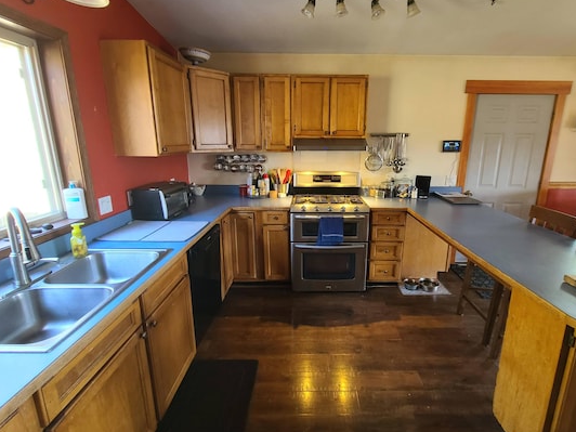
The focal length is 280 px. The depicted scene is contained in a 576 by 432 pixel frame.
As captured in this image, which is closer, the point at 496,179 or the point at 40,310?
the point at 40,310

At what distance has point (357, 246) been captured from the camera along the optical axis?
276 cm

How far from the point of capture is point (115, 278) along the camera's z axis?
1.72 m

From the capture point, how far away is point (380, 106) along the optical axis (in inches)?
122

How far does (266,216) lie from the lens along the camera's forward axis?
9.39 feet

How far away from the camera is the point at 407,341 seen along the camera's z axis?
7.12 feet

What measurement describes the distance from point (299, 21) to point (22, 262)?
96.8 inches

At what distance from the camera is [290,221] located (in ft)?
9.10

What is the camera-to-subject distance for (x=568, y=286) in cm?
115

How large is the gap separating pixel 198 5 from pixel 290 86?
104cm

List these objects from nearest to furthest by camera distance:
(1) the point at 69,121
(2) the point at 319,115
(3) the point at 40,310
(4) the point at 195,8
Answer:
(3) the point at 40,310
(1) the point at 69,121
(4) the point at 195,8
(2) the point at 319,115

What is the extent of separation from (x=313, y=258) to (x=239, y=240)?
30.5 inches

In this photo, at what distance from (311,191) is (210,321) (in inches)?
68.6

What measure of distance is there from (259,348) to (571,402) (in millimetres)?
1763

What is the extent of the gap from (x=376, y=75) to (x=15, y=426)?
350 centimetres

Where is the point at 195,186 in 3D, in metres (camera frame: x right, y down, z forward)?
(-1.04, -0.35, 3.30)

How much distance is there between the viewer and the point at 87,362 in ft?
3.46

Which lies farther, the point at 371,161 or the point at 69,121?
the point at 371,161

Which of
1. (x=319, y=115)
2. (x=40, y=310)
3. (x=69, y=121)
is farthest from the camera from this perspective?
(x=319, y=115)

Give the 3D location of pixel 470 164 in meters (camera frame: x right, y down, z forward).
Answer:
(2.20, -0.63, 3.17)

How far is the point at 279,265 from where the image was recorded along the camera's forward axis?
9.82 feet

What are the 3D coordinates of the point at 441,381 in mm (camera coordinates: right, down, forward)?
(1007, 1074, 1812)
